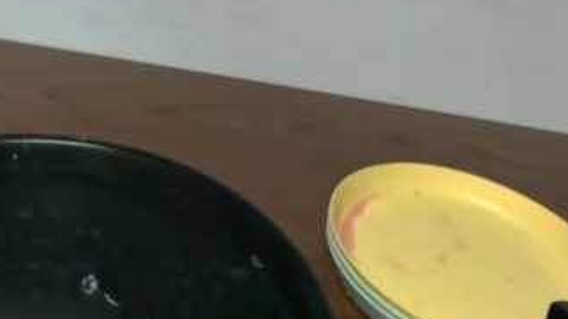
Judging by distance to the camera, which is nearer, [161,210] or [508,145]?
[161,210]

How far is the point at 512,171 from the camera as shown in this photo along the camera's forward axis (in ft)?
1.74

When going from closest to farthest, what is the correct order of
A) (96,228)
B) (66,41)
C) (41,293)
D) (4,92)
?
(41,293) < (96,228) < (4,92) < (66,41)

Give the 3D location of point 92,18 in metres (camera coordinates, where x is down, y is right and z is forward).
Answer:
(-0.150, -0.204, 0.592)

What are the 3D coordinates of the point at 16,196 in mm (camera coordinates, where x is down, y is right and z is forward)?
(25, -181, 374)

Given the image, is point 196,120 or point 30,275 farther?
point 196,120

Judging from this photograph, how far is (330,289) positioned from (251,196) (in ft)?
0.34

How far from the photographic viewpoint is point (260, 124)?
0.54 m

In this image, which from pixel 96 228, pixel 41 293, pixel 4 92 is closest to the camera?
pixel 41 293

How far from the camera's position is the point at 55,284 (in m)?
0.32

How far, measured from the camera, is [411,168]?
0.44 metres

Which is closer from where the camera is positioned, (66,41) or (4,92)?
(4,92)

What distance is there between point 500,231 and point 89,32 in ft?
1.46

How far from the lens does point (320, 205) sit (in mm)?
437

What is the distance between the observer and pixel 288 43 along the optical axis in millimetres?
593

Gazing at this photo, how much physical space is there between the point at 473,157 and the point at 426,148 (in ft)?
0.14

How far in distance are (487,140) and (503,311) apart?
25.5cm

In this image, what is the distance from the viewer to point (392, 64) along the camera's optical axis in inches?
23.55

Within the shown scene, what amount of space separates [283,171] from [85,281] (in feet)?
0.63

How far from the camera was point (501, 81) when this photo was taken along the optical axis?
60.2 centimetres

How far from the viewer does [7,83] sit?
1.712 feet

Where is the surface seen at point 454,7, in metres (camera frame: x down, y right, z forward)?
(-0.148, 0.164, 0.567)
